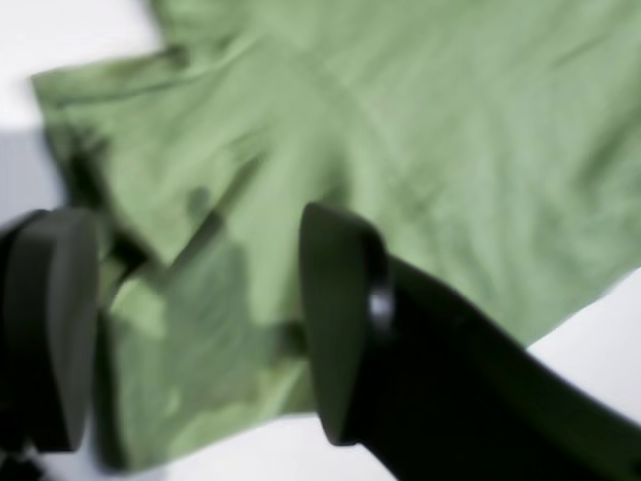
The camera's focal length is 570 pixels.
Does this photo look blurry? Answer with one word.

Yes

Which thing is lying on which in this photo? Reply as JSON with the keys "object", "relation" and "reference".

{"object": "green cloth", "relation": "on", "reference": "white surface"}

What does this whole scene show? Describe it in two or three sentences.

A crumpled green cloth is spread over a white surface, with folds and creases across it. Two dark gripper fingers reach into view, one at the left edge and one at the lower right.

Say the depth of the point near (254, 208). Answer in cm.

Approximately 22.8 cm.

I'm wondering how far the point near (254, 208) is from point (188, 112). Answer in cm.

~4.6 cm

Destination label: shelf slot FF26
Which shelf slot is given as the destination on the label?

The destination is shelf slot FF26.

